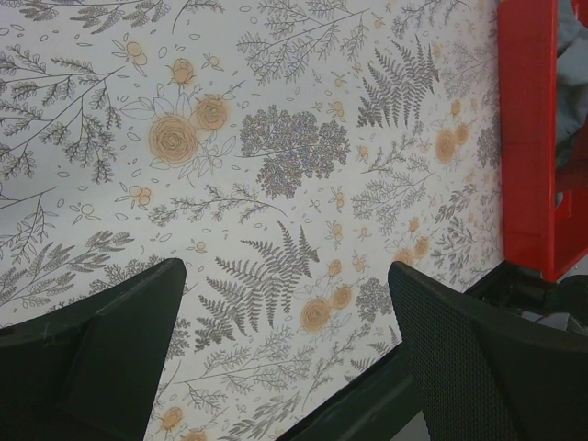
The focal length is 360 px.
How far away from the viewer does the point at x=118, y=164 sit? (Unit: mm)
Approximately 274 mm.

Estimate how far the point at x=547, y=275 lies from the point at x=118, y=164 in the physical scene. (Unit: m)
Approximately 0.611 m.

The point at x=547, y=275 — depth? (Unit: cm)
Approximately 55.0 cm.

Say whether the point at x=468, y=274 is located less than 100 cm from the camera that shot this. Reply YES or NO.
YES.

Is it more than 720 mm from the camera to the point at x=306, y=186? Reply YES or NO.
NO.

